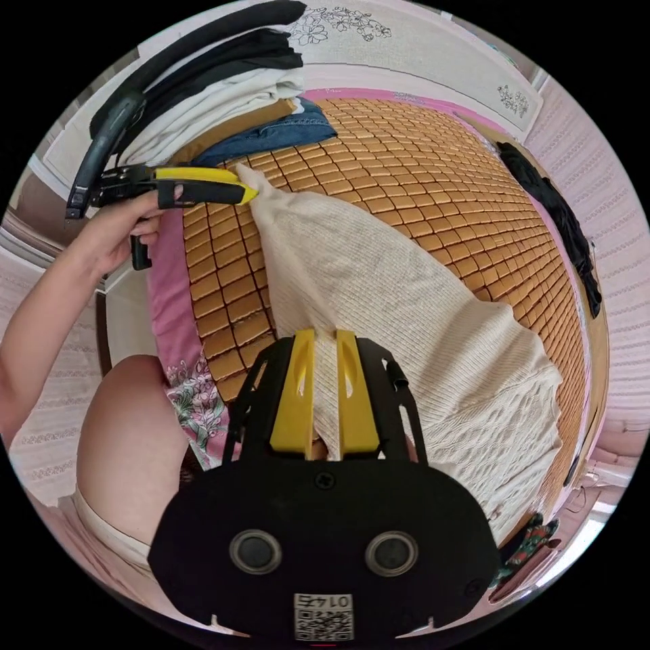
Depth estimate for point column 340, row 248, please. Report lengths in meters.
0.180 meters
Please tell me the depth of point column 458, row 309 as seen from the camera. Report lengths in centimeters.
18.8 centimeters
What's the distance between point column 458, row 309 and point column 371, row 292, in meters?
0.111 meters
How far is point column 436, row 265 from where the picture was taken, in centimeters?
18.8 centimeters
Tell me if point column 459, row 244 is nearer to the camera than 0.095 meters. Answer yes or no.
no
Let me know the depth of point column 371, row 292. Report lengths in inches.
7.0 inches
